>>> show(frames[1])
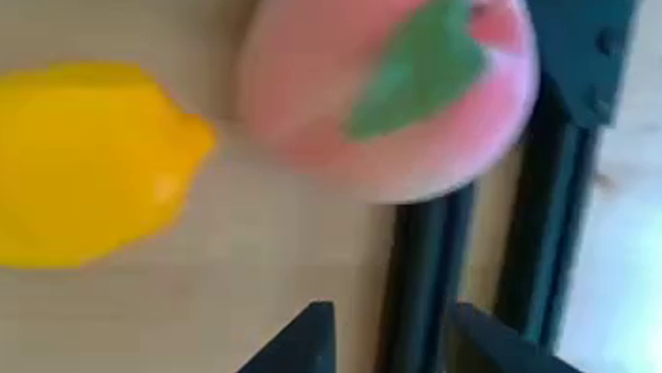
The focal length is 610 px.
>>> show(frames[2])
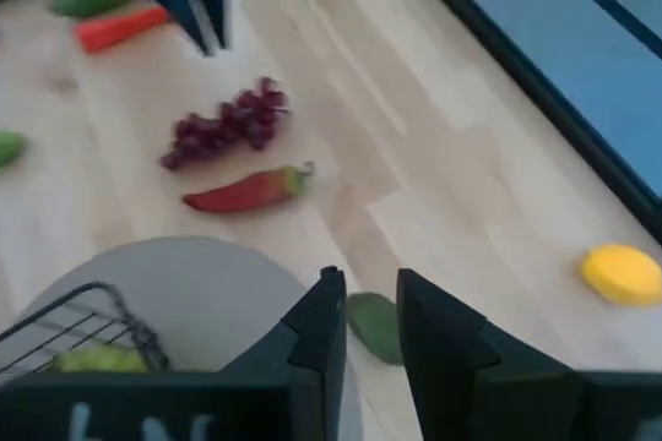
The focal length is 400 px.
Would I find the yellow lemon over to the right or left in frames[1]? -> Left.
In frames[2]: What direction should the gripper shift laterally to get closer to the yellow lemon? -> Right.
